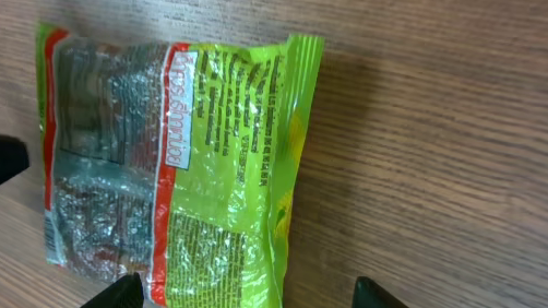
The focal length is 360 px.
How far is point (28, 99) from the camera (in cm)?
21.4
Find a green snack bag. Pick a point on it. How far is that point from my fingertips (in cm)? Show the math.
Where the fingertips would meet: at (245, 293), depth ≈ 9.5 cm
Green snack bag: at (176, 118), depth ≈ 14.6 cm
Forward = object depth - fingertip depth = 14.6 - 9.5 = 5.1 cm
Right of the fingertips ≈ -2.9 cm
Down from the fingertips ≈ -5.3 cm
Straight-line distance = √(forward² + right² + down²) = √(5.1² + (-2.9)² + (-5.3)²) = 7.9 cm
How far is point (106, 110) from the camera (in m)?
0.162
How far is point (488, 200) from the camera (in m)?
0.127
